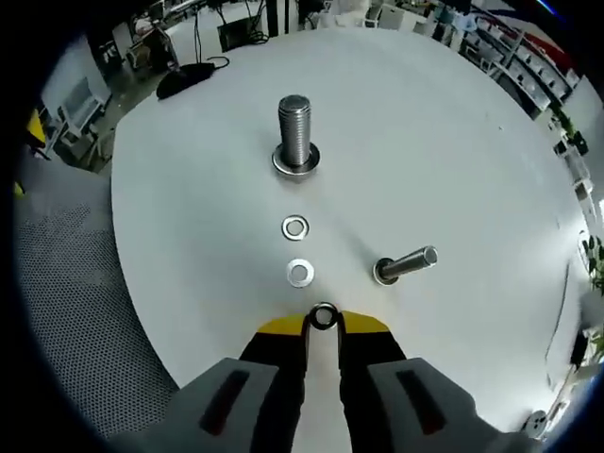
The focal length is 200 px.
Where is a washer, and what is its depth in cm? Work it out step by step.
Position in the image: (293, 219)
Edge pixels: (281, 228), (309, 228)
Apparent size = 309 - 281 = 28 px
True size: about 1.9 cm
Depth = focal length * true size / apparent size = 200 * 1.9 / 28 = 13.6 cm
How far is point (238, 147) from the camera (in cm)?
16.6
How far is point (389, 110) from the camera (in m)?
0.194
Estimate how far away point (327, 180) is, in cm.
15.5
